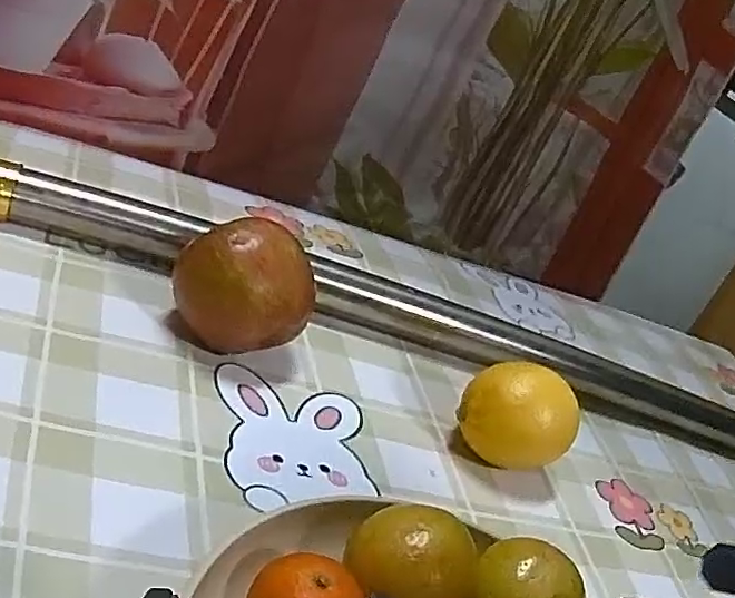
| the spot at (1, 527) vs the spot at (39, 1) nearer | The spot at (1, 527). |
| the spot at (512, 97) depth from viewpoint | 813 mm. |
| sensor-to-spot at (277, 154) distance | 785 mm. |
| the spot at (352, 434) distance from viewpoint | 382 mm. |
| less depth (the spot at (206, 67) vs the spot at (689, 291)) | The spot at (206, 67). |
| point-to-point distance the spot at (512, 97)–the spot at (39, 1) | 454 mm. |
